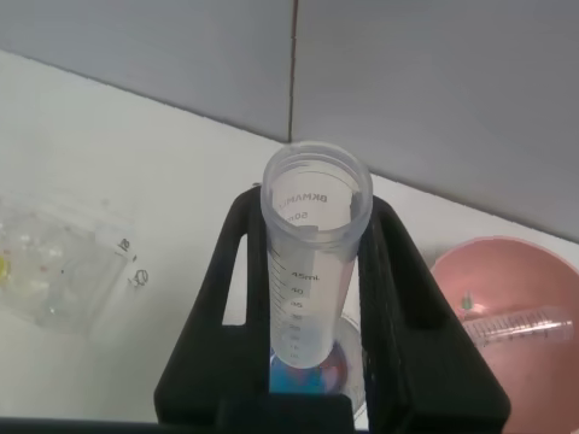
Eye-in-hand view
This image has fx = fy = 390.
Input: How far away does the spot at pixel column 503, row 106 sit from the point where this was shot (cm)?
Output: 28.4
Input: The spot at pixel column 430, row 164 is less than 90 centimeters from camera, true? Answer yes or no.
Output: yes
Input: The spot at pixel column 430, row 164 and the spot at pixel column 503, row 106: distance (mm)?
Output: 100
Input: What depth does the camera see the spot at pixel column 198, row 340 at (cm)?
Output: 7.6
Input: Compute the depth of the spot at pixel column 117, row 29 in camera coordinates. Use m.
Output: 0.365
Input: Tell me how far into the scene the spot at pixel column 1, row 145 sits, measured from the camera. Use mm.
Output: 430
